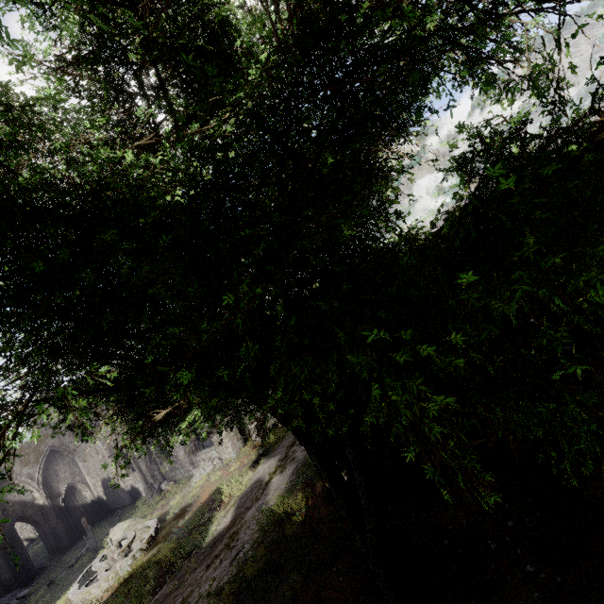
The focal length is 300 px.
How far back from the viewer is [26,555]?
23922 mm

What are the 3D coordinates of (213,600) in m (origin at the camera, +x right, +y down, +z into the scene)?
(-2.75, 9.30, 9.41)

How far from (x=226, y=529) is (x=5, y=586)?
78.3ft

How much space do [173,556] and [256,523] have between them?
16.1 ft

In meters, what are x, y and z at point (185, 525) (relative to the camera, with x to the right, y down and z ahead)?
(-5.75, 11.01, 14.89)

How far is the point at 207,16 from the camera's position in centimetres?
343

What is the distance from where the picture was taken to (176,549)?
13414 mm

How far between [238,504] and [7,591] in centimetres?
2366

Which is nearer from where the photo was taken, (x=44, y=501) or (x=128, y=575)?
(x=128, y=575)

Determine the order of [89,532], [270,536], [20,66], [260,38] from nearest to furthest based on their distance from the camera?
1. [20,66]
2. [260,38]
3. [270,536]
4. [89,532]

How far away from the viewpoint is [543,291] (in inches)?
89.0

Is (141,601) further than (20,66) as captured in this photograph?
Yes

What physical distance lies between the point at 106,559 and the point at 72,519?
17958 mm

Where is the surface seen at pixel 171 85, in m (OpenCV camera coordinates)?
(-2.11, -3.50, 4.88)

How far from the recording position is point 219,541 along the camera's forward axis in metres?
12.2

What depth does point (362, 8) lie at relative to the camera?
2.24 metres

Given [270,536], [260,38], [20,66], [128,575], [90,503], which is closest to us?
[20,66]

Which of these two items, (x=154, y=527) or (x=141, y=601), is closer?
(x=141, y=601)

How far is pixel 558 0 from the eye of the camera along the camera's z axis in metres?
2.09

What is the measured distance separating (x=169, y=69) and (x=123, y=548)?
20151mm

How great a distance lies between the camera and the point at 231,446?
2059 cm

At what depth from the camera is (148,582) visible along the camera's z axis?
40.5 feet

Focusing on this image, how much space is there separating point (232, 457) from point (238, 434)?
149 cm
